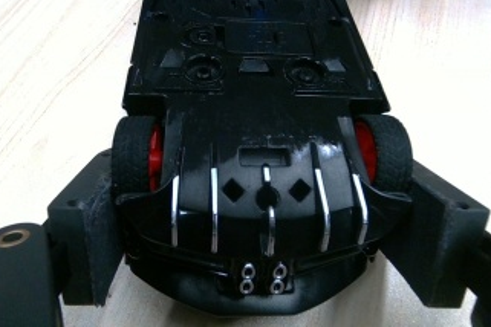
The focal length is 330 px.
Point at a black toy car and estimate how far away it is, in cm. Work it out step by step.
Pixel: (262, 159)
Opposite edges: (115, 137), (407, 137)
Span in the image = 407 - 115 = 292 px
Actual span ≈ 6.2 cm
Depth = focal length · actual span / span in the image = 330 · 6.2 / 292 = 7.0 cm
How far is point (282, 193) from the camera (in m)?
0.062
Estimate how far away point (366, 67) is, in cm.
8.1
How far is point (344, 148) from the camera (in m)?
0.067
